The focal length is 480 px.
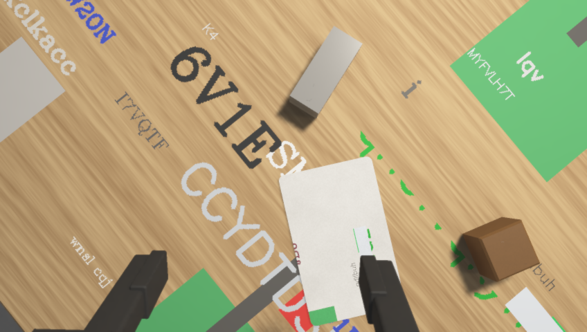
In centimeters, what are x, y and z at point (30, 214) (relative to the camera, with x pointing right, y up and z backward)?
(-14.7, -2.7, -26.7)

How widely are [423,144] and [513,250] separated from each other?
73 millimetres

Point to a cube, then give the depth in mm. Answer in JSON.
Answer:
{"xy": [501, 248], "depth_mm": 246}

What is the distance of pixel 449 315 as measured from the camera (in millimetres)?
268

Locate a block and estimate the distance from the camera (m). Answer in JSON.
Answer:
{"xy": [324, 72], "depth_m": 0.254}

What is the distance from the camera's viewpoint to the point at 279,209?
0.269m

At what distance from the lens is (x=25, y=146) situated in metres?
0.268

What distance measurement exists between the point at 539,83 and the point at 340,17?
4.76 inches

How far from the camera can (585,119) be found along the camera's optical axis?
274mm

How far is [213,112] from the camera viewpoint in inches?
10.67

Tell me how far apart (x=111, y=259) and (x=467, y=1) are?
250 millimetres

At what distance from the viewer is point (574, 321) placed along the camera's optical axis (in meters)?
0.269

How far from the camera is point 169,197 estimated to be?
26.9 centimetres

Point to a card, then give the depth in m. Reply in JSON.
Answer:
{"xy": [335, 234], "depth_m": 0.268}

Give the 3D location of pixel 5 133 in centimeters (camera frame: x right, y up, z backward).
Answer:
(-16.2, 1.8, -26.9)

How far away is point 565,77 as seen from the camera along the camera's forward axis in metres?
0.275

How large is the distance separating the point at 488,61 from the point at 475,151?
0.052 m
